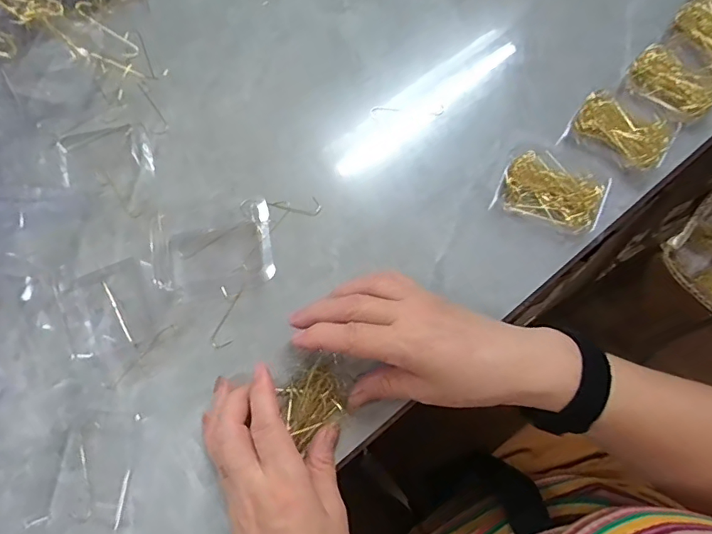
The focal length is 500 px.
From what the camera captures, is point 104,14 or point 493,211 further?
point 104,14

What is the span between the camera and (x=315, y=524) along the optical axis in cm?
28.5

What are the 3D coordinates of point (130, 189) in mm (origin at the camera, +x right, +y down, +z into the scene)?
(-185, -64, 412)

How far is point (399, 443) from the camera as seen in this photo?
0.575 meters

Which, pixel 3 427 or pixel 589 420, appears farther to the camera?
pixel 3 427

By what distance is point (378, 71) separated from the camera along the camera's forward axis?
453 millimetres

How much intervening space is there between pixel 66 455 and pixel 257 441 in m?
0.150

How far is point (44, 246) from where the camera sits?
400 mm

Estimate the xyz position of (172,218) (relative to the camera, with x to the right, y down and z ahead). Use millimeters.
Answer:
(-147, -39, 401)

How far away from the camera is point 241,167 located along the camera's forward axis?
0.419 metres

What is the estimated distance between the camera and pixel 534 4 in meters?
0.476

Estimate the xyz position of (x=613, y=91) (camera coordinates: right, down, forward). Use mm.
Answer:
(222, -151, 426)

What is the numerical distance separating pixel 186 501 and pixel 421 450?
0.988 ft

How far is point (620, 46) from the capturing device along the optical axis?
0.453 metres

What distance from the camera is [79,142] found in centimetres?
42.7

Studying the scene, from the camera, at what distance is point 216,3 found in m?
0.474

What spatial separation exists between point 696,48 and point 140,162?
499 mm

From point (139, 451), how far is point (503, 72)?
0.429m

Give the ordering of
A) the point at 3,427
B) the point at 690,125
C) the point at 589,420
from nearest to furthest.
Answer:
the point at 589,420, the point at 3,427, the point at 690,125

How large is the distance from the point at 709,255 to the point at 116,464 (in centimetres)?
75.6

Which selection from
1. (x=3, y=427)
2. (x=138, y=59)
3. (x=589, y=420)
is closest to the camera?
(x=589, y=420)

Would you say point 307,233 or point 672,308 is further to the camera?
point 672,308

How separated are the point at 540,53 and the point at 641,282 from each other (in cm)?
25.4
